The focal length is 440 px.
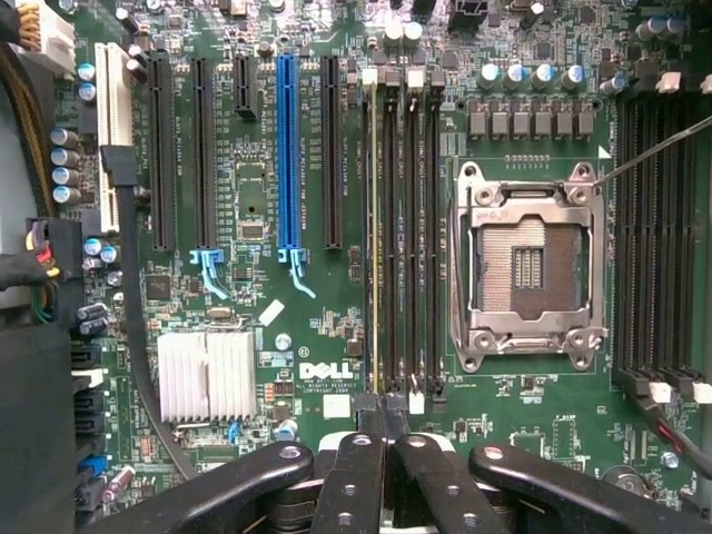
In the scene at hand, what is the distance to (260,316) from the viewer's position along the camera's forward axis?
218 millimetres

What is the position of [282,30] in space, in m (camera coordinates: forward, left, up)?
(0.212, 0.035, 0.118)

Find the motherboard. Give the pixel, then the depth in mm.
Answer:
(278, 146), 208 mm

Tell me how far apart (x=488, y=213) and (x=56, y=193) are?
0.679 ft

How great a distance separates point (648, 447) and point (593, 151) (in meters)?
0.154

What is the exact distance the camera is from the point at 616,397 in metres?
0.221

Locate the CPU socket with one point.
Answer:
[532,268]

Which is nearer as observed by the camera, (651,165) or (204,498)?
(204,498)

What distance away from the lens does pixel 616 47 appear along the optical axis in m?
0.213

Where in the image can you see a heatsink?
(206, 376)

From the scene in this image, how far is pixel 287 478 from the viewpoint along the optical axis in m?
0.093

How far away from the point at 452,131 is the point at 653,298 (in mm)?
132

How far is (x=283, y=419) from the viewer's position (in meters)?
0.220

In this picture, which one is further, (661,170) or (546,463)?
(661,170)

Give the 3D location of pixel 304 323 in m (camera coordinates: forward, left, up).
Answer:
(0.219, 0.025, -0.025)

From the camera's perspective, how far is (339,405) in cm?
22.0

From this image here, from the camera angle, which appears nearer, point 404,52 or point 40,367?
point 40,367

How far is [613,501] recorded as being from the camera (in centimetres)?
8.2

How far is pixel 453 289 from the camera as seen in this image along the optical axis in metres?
0.216

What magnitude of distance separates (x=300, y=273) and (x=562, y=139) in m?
0.144
